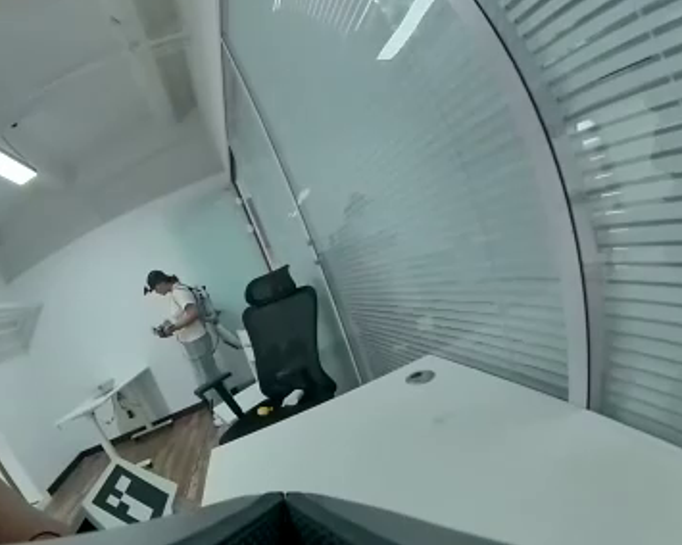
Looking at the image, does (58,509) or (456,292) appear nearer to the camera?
(456,292)

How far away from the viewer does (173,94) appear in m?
2.75

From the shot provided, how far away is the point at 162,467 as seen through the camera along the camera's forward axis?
68.20 inches

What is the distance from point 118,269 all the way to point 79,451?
229.5cm

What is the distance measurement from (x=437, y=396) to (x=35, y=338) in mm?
4034

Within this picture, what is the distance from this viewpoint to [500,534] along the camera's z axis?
0.673 ft

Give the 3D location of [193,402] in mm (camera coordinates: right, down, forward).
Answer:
(-1647, 1409, 2753)

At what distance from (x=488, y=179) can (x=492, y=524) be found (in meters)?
0.46

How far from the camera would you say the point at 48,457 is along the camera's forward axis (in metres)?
1.71

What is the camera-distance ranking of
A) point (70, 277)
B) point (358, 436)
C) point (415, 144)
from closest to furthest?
point (358, 436)
point (415, 144)
point (70, 277)

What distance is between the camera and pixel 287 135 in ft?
3.73

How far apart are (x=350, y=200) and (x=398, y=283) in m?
0.28

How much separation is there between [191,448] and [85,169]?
3293mm

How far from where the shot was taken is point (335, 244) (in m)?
1.11

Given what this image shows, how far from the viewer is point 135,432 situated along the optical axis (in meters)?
2.47

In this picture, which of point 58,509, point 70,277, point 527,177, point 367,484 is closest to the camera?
point 367,484

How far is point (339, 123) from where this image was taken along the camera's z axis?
2.547 ft

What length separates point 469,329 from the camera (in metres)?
0.58

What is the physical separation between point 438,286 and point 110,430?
3.74m

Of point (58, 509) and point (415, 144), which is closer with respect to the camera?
point (415, 144)

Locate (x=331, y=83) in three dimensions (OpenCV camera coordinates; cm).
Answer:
(-1.2, -49.0, 72.7)

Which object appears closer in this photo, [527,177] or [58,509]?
[527,177]

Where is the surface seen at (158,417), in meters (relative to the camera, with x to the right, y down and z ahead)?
(-2.051, 1.573, 2.593)
